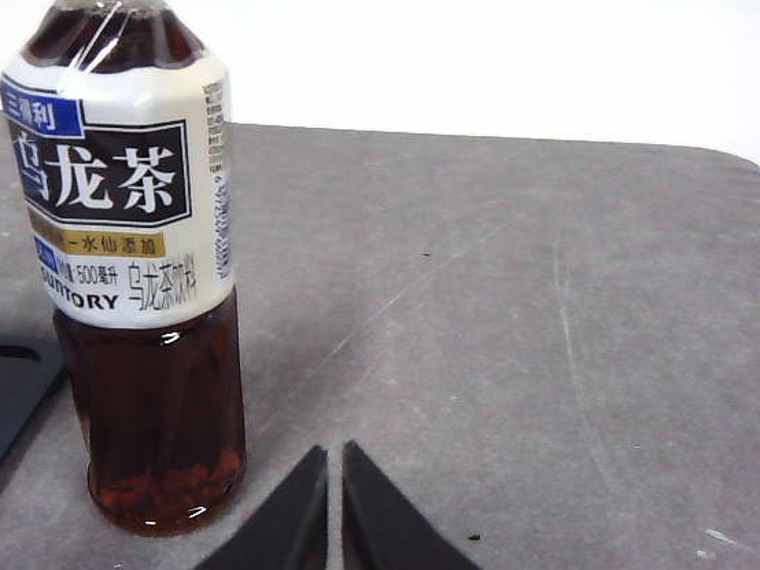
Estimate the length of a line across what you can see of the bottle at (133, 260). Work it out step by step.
Physical size: about 5.6 cm
Opposite edges: (39, 265), (230, 255)
Apparent size = sqrt((230 - 39)^2 + (265 - 255)^2) = 191 px
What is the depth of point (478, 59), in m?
0.641
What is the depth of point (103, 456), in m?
0.226
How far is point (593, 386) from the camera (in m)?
0.336
